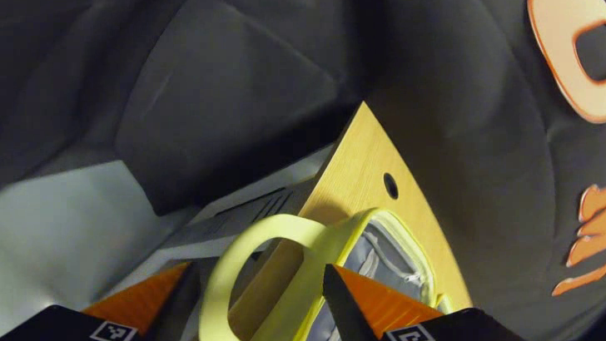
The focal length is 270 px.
<question>Which of the spot at (282, 66) and the spot at (459, 16) is the camera farther from? Tell me briefly.</question>
<answer>The spot at (282, 66), it's more distant.</answer>
<question>I'd like to know the distance between the spot at (414, 246) and the spot at (429, 49). Tell me briefly.</question>
<answer>About 39 centimetres apart.</answer>
<question>Camera-to-spot at (469, 139) range? Tell me briefly.</question>
<answer>I'd say 49 centimetres.</answer>
<question>How much depth separates the spot at (429, 49) from the spot at (321, 40)? Tell me briefly.</question>
<answer>I'd say 9 centimetres.</answer>
